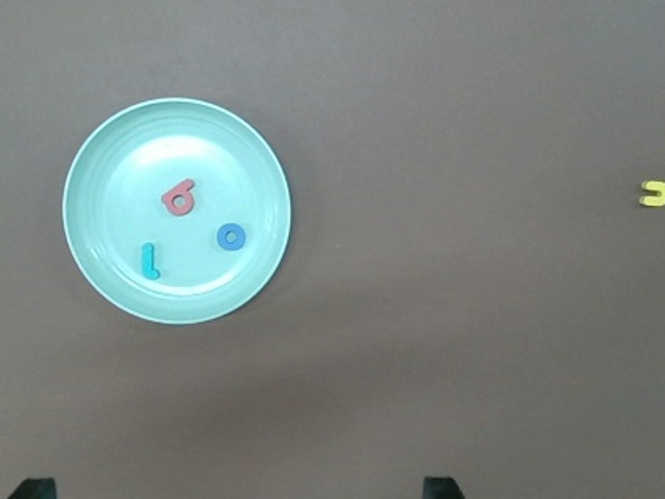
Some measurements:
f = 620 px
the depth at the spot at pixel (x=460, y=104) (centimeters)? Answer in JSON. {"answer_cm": 57.5}
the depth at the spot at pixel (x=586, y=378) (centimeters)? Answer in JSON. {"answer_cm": 63.2}
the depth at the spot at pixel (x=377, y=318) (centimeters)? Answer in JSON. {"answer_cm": 59.4}
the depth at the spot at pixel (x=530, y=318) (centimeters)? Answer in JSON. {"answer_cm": 61.5}
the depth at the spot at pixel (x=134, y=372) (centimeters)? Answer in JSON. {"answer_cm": 56.8}
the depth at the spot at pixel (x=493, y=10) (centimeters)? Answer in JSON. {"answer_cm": 56.8}
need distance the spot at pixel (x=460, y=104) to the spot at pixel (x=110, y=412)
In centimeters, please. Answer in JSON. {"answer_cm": 43.5}
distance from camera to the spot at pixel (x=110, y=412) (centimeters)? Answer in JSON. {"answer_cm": 57.0}
